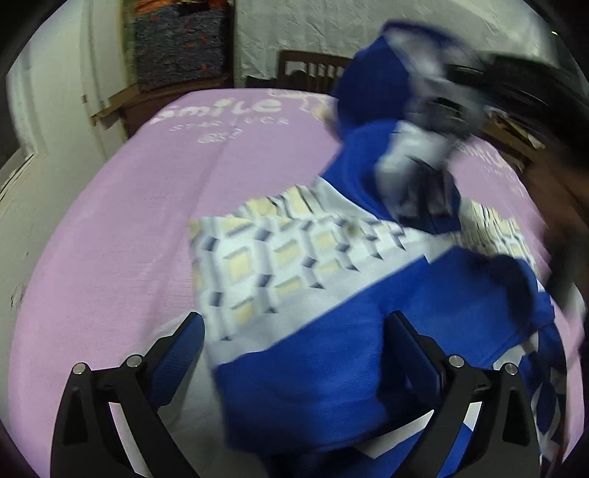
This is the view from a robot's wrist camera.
Which is nearest the camera out of the point at (267, 275) and the point at (298, 377)?
a) the point at (298, 377) b) the point at (267, 275)
a
Estimate the camera's range to the point at (227, 165).
a) 14 cm b) 23 cm
b
What's the depth to the point at (174, 211)?
a) 29 cm b) 11 cm c) 48 cm d) 18 cm
d
What depth would a depth sensor at the camera report for the point at (200, 261)?
a) 7 cm b) 14 cm c) 30 cm
b
Which of the point at (247, 235) or the point at (384, 325) is the shorter distance from the camera?
a) the point at (247, 235) b) the point at (384, 325)
b
what's the real distance the point at (200, 261) to the point at (227, 165)
a) 22 cm b) 13 cm
b
